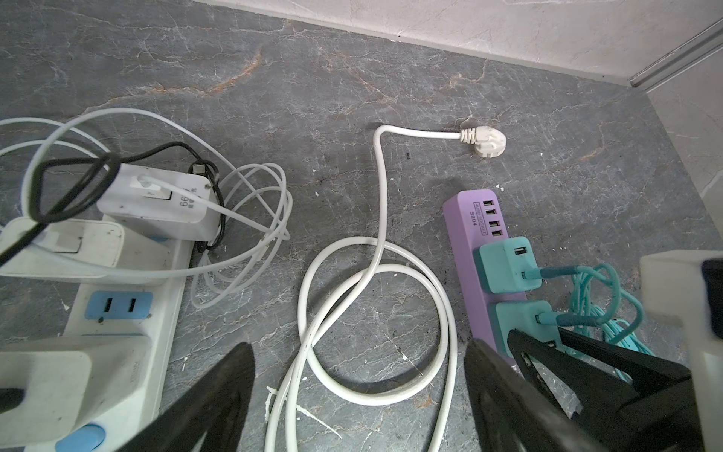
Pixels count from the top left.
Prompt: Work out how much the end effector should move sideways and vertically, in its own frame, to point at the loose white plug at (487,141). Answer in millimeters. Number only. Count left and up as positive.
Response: -153, +25

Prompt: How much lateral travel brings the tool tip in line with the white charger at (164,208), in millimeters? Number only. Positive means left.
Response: +110

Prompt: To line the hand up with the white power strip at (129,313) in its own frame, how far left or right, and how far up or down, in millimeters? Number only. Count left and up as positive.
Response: +148, -39

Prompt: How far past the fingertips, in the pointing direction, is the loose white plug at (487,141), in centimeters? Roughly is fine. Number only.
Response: 24

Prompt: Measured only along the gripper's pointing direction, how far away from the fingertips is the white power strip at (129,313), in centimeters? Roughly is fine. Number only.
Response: 6

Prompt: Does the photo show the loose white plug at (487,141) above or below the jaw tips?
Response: above

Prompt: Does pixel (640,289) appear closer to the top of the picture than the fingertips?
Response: yes

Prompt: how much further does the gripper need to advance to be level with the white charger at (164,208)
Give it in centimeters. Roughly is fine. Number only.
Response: 7

